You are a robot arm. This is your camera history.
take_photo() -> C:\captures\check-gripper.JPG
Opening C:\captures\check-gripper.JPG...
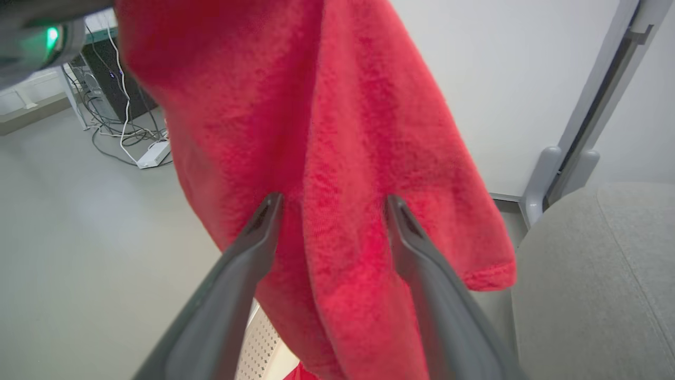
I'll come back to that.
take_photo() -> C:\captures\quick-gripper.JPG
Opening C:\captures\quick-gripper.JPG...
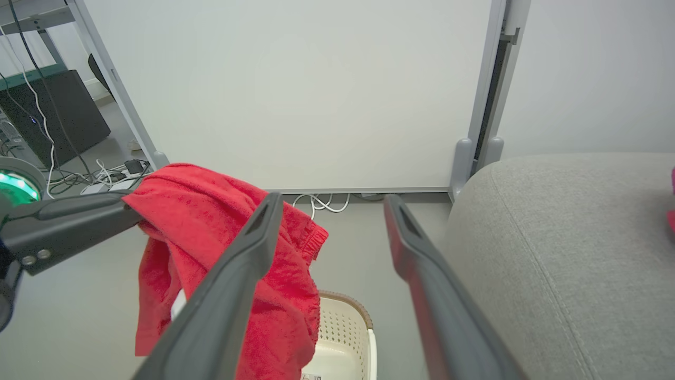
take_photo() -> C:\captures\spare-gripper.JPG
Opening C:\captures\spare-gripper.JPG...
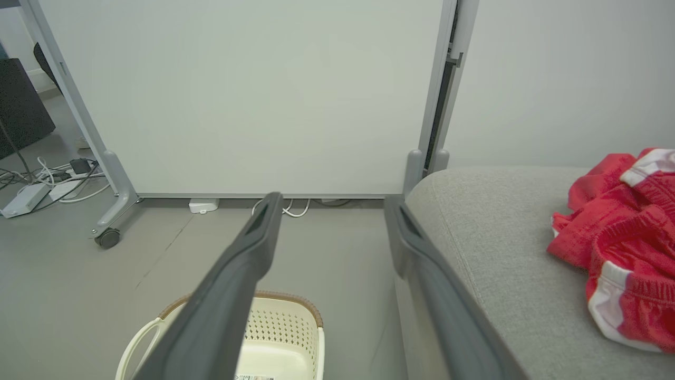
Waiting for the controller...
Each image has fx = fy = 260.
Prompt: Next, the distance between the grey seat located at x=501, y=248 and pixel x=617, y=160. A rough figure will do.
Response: 149 millimetres

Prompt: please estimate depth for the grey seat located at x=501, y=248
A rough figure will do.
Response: 299 millimetres

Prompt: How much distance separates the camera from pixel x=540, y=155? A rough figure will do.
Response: 759 millimetres

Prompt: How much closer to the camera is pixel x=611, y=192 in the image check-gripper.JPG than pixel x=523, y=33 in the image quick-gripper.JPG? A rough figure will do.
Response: 204 millimetres

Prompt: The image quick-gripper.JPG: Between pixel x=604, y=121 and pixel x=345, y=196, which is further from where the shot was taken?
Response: pixel x=345, y=196

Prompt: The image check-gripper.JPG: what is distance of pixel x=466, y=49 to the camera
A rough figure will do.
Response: 537 millimetres

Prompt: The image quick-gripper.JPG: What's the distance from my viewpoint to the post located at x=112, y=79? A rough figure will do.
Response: 709 millimetres

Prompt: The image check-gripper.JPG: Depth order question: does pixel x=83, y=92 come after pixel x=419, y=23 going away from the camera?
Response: yep

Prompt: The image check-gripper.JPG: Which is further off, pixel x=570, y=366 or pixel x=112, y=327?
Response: pixel x=112, y=327

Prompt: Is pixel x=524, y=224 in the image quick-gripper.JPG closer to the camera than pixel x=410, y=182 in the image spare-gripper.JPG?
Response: yep

